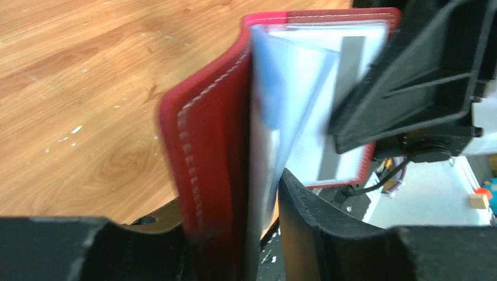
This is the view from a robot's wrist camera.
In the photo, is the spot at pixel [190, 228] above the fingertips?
No.
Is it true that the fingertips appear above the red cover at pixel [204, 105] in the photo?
No.
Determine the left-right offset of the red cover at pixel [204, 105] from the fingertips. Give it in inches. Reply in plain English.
The left/right displacement of the red cover at pixel [204, 105] relative to the tool tip is 0.4 in left.
